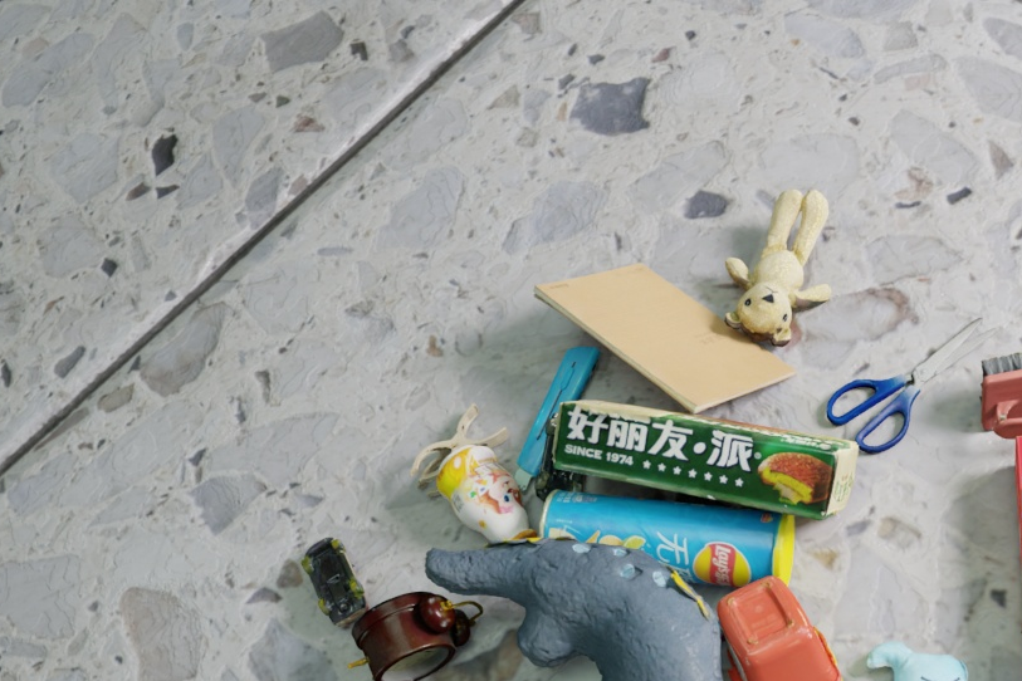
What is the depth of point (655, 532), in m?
0.956
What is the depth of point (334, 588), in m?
1.062
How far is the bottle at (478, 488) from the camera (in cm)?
106.0
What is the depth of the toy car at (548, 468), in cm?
107.2
